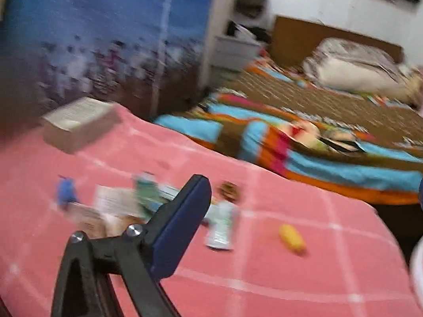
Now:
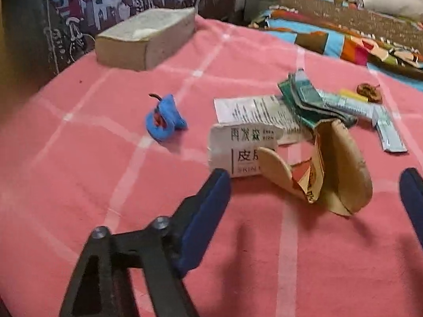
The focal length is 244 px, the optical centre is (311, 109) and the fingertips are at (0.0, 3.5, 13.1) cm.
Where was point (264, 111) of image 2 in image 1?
[122, 201]
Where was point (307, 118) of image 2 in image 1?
[146, 212]
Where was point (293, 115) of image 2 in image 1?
[138, 207]
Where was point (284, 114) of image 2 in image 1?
[135, 206]
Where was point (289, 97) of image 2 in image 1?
[139, 196]
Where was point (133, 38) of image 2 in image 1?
[64, 127]
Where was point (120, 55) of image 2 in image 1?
[55, 138]
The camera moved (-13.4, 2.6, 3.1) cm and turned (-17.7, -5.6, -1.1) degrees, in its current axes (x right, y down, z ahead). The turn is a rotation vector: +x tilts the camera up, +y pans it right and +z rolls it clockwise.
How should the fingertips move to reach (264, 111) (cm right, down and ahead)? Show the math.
Same point in image 1: (122, 201)
Lens distortion: too large to triangulate
Depth: about 18.3 cm
Right of the camera = (x - centre x) * depth / focal length = (264 - 311) * 18.3 / 244 = -3.5 cm
Down from the camera = (y - centre y) * depth / focal length = (111 - 109) * 18.3 / 244 = 0.1 cm
Offset = (right, down, depth) - fingertips = (-3.5, 0.1, 18.3) - (0.0, 3.5, 13.1) = (-3.5, -3.4, 5.2) cm
If I closed now, would that point be between the fingertips? no
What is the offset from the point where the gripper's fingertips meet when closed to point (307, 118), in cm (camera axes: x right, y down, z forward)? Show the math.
Same point in image 1: (146, 212)
Lens distortion: too large to triangulate
Depth: about 17.6 cm
Right of the camera = (x - centre x) * depth / focal length = (307 - 311) * 17.6 / 244 = -0.3 cm
Down from the camera = (y - centre y) * depth / focal length = (118 - 109) * 17.6 / 244 = 0.6 cm
Offset = (right, down, depth) - fingertips = (-0.3, 0.6, 17.6) - (0.0, 3.5, 13.1) = (-0.3, -2.9, 4.5) cm
If I closed now, would that point be between the fingertips? no
